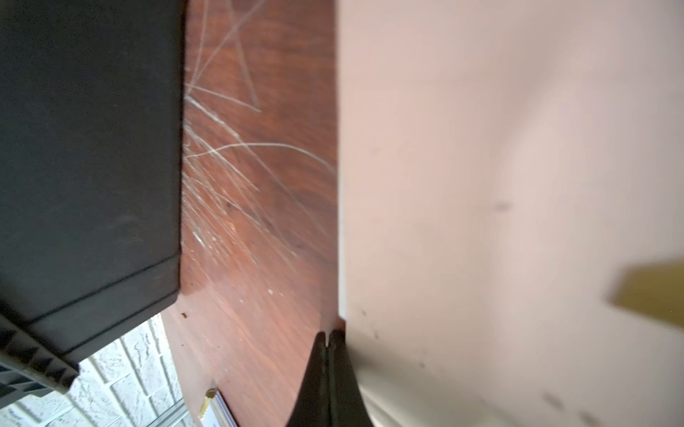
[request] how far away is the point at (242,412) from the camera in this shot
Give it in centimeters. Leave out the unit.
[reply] 22.6
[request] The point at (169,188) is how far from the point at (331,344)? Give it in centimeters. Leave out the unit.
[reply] 12.6
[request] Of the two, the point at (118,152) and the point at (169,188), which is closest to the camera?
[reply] point at (118,152)
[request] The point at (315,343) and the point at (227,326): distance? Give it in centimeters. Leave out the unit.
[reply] 12.0
